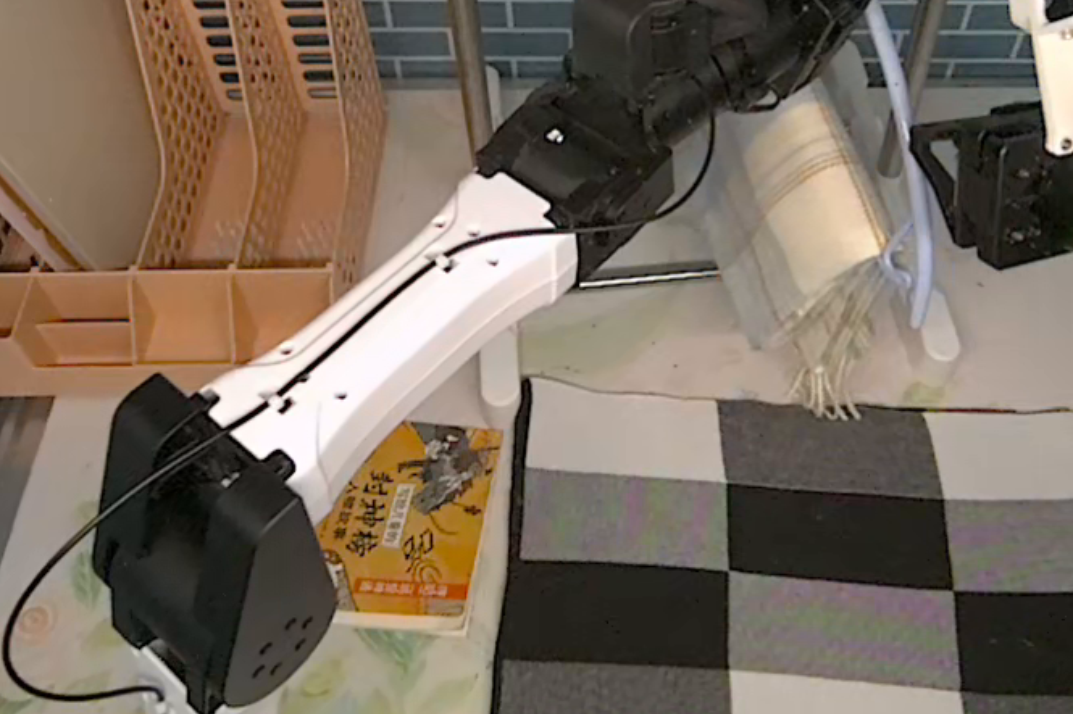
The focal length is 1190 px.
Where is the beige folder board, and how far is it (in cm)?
(33, 55), 94.9 cm
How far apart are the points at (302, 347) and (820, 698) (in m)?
0.522
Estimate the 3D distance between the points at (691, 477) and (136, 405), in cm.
54.3
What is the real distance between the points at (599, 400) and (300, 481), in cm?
53.2
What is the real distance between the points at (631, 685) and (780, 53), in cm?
47.3
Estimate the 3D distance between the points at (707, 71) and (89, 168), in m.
0.665
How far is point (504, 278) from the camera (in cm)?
54.9
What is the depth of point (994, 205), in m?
0.547
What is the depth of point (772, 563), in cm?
90.0
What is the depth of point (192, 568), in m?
0.501
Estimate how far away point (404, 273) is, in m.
0.540
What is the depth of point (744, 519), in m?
0.929
